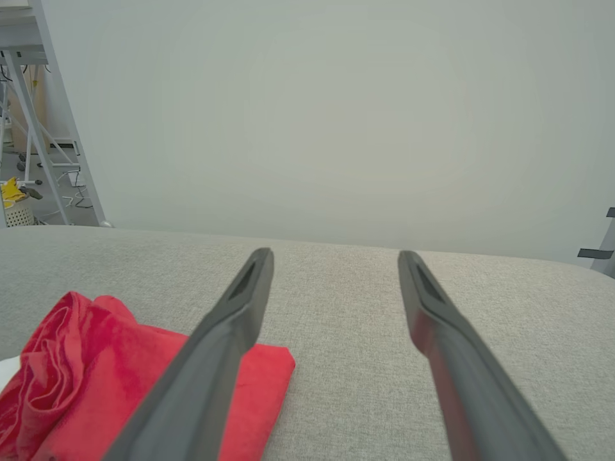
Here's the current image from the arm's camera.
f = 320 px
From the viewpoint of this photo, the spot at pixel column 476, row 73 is 0.514 m away.
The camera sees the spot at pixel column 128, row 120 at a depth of 0.724 m.
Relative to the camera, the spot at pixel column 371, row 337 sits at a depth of 0.298 m.
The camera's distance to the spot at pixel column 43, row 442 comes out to 0.180 m.
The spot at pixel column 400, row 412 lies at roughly 0.232 m from the camera.
